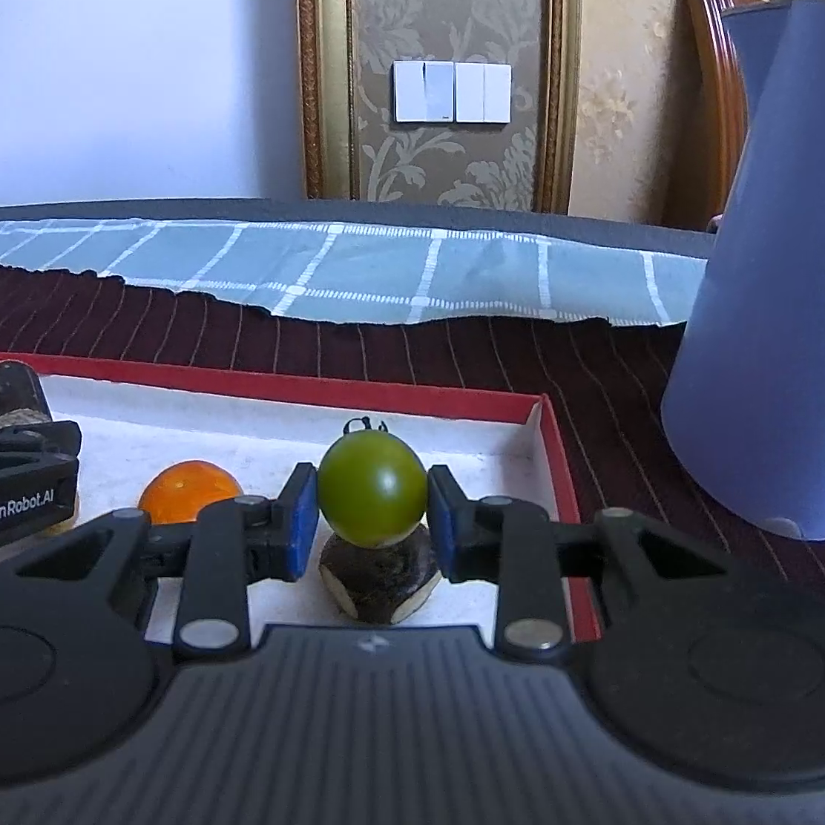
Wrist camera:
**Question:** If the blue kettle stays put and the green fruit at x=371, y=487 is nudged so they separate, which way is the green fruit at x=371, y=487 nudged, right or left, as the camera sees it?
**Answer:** Left

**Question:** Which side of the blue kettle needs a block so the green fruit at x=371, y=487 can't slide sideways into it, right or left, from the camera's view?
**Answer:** Left

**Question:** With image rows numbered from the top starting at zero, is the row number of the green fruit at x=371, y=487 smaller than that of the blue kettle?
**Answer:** No

